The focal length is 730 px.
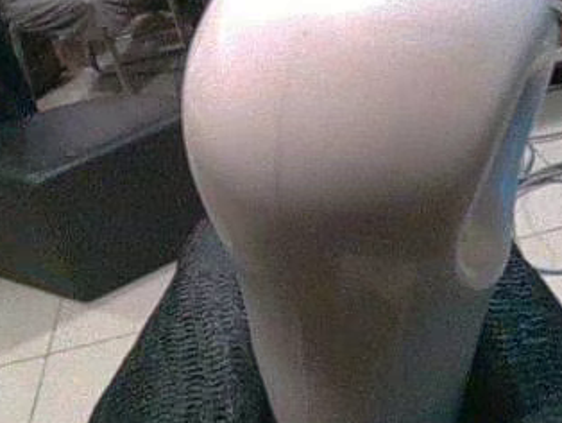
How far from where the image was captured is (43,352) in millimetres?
1261

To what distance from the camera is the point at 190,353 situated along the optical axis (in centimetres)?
6.3

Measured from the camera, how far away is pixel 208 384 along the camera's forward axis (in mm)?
60

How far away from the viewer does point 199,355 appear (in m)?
0.062

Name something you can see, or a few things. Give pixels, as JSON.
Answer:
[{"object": "broom handle", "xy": [364, 221]}]

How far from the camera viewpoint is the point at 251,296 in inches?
2.25

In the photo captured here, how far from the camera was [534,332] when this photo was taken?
0.217 ft
